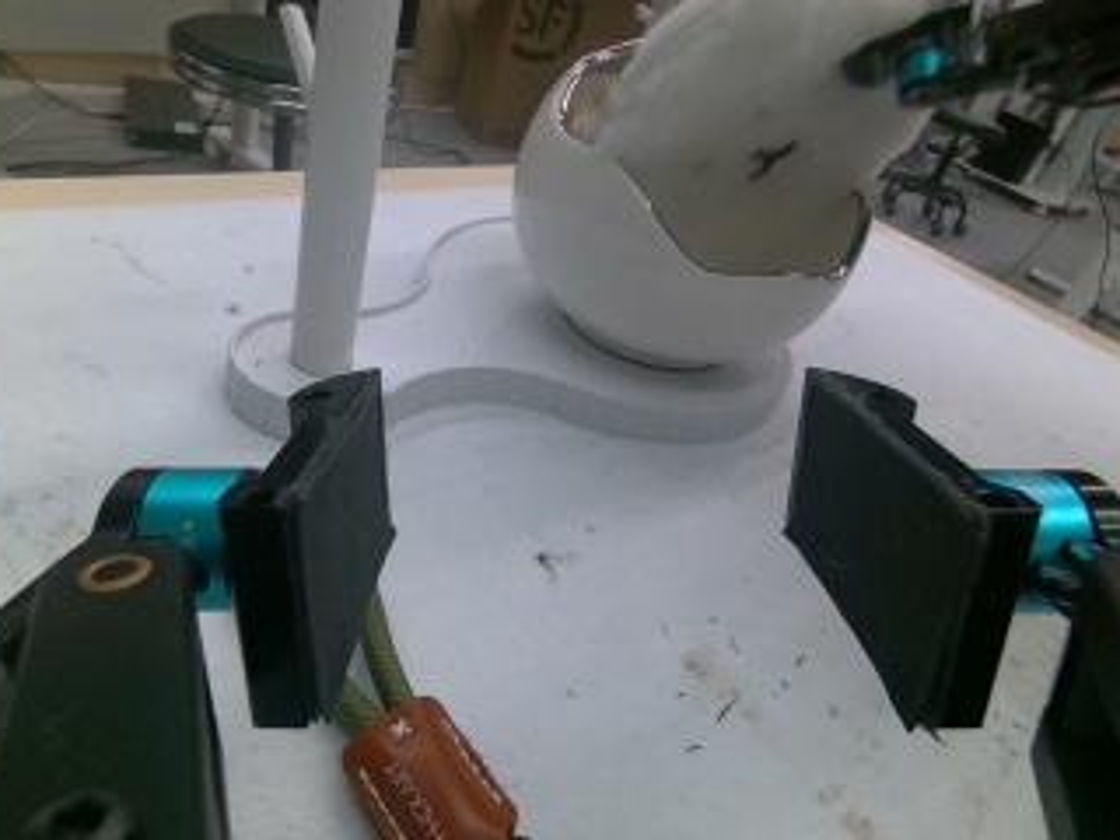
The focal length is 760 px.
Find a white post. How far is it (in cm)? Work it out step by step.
Pixel: (341, 166)
Endpoints: (305, 182), (371, 190)
Span in the image = sqrt((371 - 305)^2 + (190 - 182)^2) = 66 px
Physical span: about 1.9 cm
Depth = focal length * physical span / span in the image = 760 * 1.9 / 66 = 21.9 cm
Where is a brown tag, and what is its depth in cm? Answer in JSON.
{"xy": [428, 792], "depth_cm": 14.9}
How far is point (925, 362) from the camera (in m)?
0.42
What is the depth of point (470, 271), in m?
0.34
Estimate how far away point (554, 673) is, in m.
0.19
